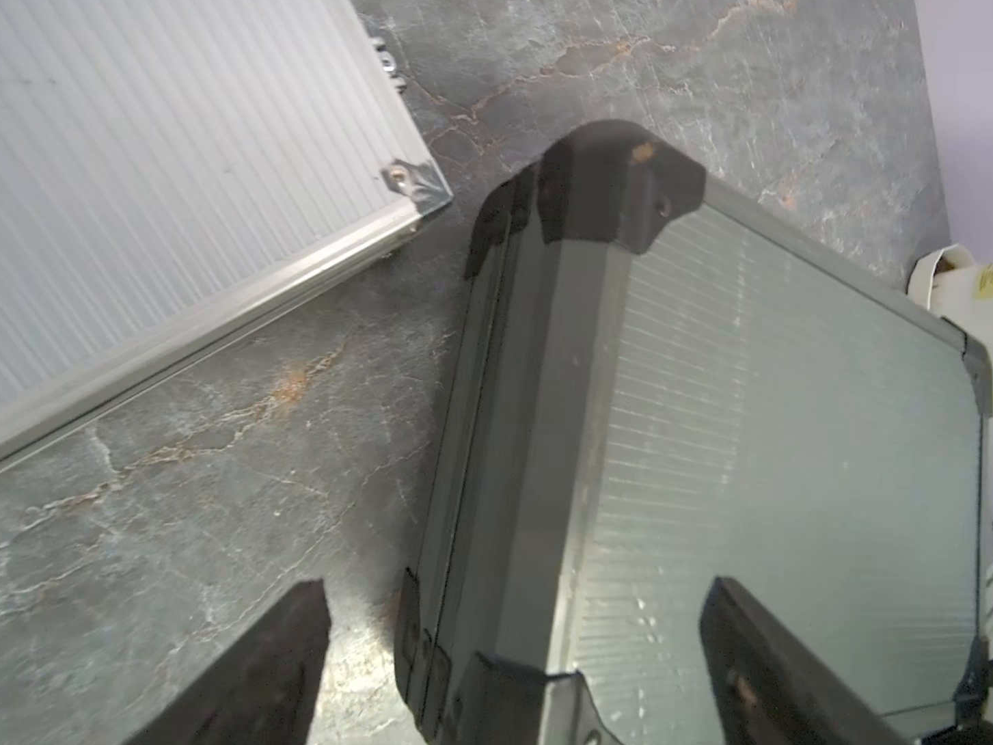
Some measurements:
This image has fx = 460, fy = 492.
The silver case at (56,155): how far in front of the fingers, along the direction the hand points in inches?
Answer: Along the gripper's pointing direction, the silver case at (56,155) lies ahead of the fingertips by 2.3 inches.
The dark case at (767,404): how far in front of the fingers, along the direction the hand points in inches?
Answer: Along the gripper's pointing direction, the dark case at (767,404) lies ahead of the fingertips by 3.4 inches.
For the dark case at (767,404), what's the left/right correction for the gripper in inches?
Answer: I need to move sideways to line up with the dark case at (767,404), and the move is 4.0 inches right.
Find how much the silver case at (56,155) is above or below the end effector axis, per the wrist camera. [inches]
Answer: In the wrist view, the vertical jog that puts the tool tip in line with the silver case at (56,155) is 3.0 inches up.
The gripper needs to line up with the silver case at (56,155); what side-to-side move does that take in inches?
Answer: The sideways correction needed to align the end effector with the silver case at (56,155) is 4.3 inches left.
